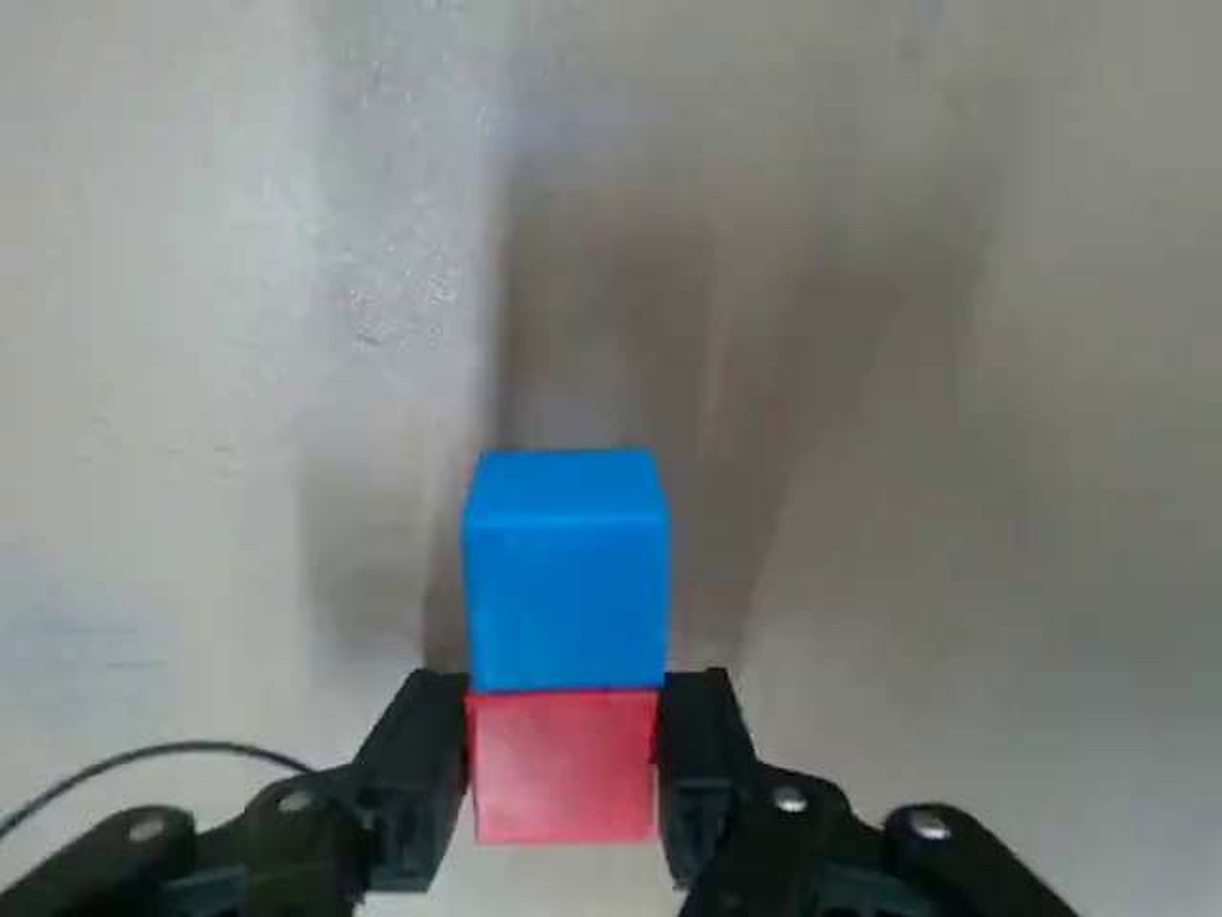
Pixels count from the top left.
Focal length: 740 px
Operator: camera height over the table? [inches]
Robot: ~5.8 inches
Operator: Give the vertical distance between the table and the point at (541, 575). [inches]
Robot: ~1.5 inches
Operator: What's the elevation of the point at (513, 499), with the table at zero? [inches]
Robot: ~1.1 inches
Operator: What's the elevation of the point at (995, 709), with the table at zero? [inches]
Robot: ~0.0 inches
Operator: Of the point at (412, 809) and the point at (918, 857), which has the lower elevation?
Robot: the point at (412, 809)
